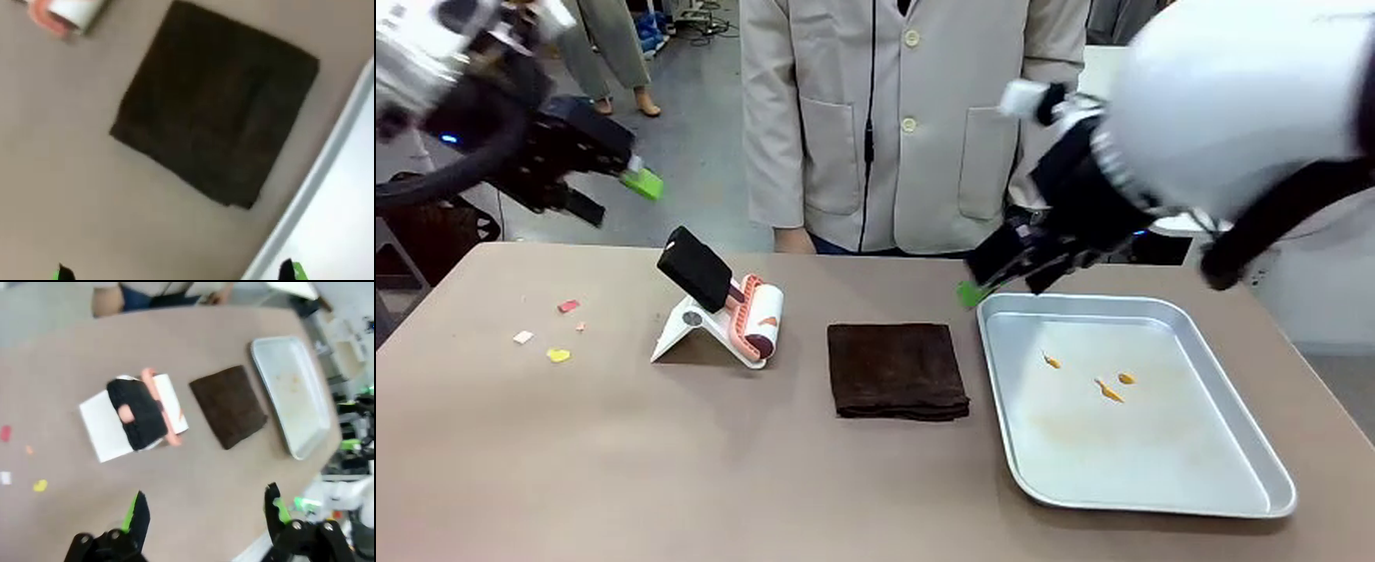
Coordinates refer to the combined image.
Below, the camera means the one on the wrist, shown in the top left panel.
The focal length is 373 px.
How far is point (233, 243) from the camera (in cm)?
33.9
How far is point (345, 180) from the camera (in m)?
0.316
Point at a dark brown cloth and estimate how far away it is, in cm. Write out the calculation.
Position in the image: (216, 100)
Endpoints: (140, 66), (285, 138)
Apparent span = √((285 - 140)² + (138 - 66)²) = 162 px
Real span ≈ 16.0 cm
Distance from the camera = focal length × real span / apparent span = 373 × 16.0 / 162 = 36.8 cm
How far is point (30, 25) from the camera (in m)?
0.425
